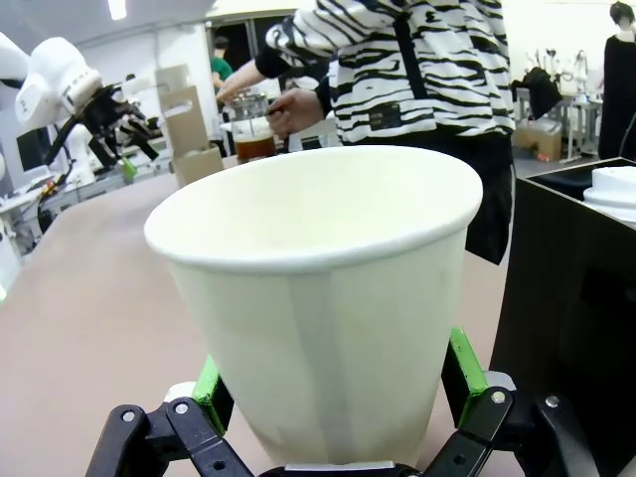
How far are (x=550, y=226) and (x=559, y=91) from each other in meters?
4.942

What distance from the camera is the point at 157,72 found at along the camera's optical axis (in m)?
5.081

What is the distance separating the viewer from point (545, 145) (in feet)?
12.329

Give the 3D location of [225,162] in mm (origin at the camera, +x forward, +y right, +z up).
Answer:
(952, -255, 231)

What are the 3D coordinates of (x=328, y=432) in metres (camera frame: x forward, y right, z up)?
(0.087, 0.003, -0.049)

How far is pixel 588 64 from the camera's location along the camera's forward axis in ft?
10.914

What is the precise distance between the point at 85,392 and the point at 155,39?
21.166 feet

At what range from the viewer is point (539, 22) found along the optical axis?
3805 millimetres

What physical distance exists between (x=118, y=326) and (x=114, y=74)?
618.9cm

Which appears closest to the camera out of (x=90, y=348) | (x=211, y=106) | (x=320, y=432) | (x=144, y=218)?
(x=320, y=432)

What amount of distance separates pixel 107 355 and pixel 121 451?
0.871ft

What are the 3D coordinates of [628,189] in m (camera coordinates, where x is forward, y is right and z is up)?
(0.111, 0.132, 0.024)

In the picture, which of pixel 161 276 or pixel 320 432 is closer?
pixel 320 432

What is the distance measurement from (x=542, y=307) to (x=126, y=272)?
0.465m

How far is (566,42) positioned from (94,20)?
21.119 ft

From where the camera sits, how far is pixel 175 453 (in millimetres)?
89

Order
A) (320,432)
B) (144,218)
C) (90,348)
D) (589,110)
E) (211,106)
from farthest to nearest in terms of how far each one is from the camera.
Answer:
1. (211,106)
2. (589,110)
3. (144,218)
4. (90,348)
5. (320,432)

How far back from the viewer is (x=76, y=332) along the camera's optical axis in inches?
12.78

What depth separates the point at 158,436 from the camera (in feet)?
0.276

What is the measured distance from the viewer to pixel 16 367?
27.4cm

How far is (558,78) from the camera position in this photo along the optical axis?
3.588 metres

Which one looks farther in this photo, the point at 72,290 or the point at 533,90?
the point at 533,90

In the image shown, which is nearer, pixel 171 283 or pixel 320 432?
pixel 320 432
